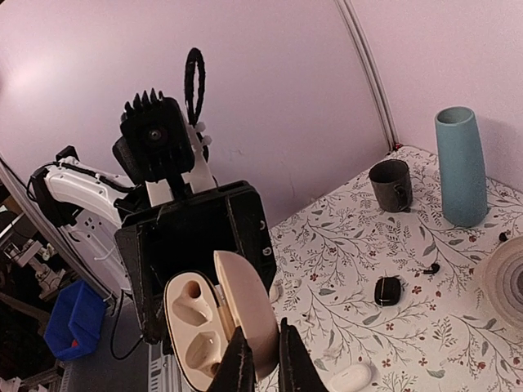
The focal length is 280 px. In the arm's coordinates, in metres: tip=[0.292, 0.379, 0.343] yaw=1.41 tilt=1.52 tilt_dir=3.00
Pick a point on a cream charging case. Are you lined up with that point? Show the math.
Cream charging case: pixel (204, 318)
Spot straight below the gripper: (266, 336)
Gap right in the picture ~ -0.023 m
Gap up in the picture ~ 0.008 m
Picture right, in the arm's axes = (cos(yaw), sin(yaw)) = (cos(1.41), sin(1.41)) = (0.160, 0.987)
Picture up, in the arm's axes = (-sin(yaw), cos(yaw)) = (-0.987, 0.160)
Move = gap right * picture right + gap up * picture up = -0.023 * (0.160, 0.987) + 0.008 * (-0.987, 0.160) = (-0.012, -0.021) m
Goal = tip + move = (0.292, 0.379) + (-0.012, -0.021) = (0.280, 0.358) m
Length of the move = sqrt((-0.012)**2 + (-0.021)**2) = 0.024 m
Lined up (within 0.02 m)? 0.024 >= 0.02, so no
